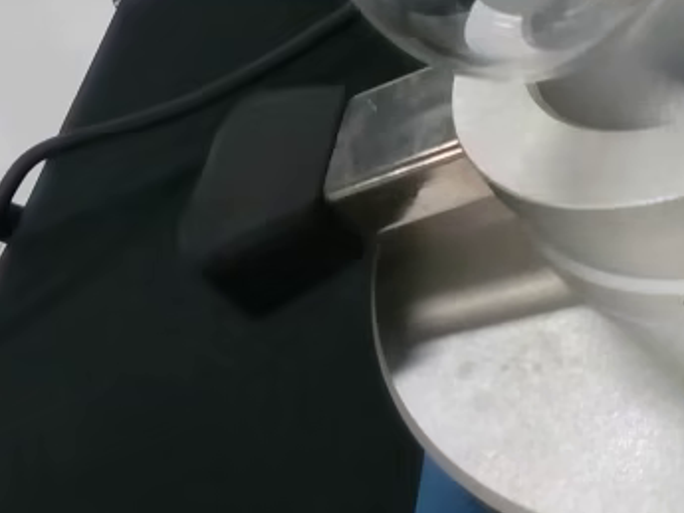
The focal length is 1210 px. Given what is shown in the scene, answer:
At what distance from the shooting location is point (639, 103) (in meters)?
0.18

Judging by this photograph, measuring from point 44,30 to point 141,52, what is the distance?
264.6 cm

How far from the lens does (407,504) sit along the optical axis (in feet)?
1.00

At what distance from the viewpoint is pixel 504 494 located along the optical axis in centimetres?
16.8

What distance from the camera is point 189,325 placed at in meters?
0.41

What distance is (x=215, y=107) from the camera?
0.50 metres

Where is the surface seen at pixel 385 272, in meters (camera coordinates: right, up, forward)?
(0.008, -0.003, 0.209)

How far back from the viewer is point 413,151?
191 mm

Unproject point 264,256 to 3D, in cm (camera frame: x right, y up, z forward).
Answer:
(-1.3, 0.0, 20.3)

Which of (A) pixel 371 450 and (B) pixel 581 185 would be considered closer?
(B) pixel 581 185

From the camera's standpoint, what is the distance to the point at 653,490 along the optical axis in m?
0.15

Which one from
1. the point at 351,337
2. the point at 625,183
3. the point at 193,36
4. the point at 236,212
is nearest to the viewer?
the point at 625,183

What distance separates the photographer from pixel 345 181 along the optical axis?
0.651 feet

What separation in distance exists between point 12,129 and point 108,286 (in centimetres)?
245.9

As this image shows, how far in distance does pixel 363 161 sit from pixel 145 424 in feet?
0.70

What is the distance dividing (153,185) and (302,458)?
0.18 metres

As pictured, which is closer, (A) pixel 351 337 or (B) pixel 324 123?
(B) pixel 324 123

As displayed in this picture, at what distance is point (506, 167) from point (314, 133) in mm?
51

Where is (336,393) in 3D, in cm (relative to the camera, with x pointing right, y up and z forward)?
(-0.2, -3.9, 34.5)

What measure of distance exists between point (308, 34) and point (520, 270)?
29.6 centimetres

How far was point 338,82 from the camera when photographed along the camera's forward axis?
450mm

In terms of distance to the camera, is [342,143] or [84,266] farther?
[84,266]

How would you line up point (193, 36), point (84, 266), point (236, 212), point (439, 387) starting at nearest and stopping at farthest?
point (439, 387), point (236, 212), point (84, 266), point (193, 36)
